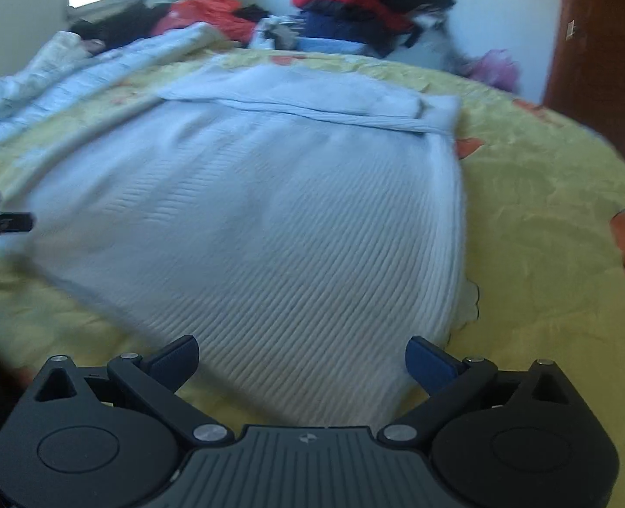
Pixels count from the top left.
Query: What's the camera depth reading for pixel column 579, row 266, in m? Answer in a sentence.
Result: It's about 0.206 m away.
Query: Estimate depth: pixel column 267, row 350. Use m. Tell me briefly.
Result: Maybe 0.153 m.
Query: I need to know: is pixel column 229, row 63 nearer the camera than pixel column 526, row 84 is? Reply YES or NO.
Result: YES
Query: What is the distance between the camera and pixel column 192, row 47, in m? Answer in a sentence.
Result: It's roughly 0.696 m from the lens.
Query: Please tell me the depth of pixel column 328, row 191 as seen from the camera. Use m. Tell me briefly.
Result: About 0.259 m from the camera.
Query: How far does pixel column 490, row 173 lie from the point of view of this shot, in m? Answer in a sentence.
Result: It's 0.298 m away.
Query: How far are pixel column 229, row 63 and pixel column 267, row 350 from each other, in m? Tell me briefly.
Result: Around 0.693 m, point to point.
